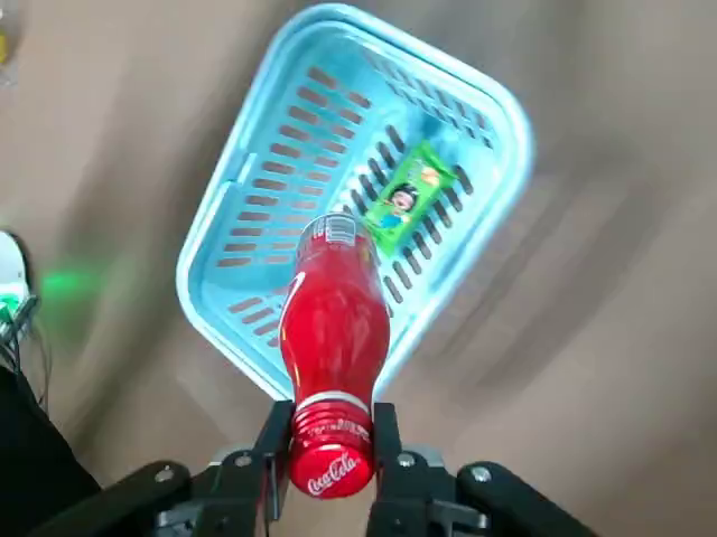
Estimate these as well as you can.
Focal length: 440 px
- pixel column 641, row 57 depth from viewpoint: 409 mm
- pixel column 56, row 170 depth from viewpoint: 773 mm
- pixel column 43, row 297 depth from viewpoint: 835 mm
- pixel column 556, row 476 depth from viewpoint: 484 mm
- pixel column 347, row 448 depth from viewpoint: 130 mm
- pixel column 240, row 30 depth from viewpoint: 584 mm
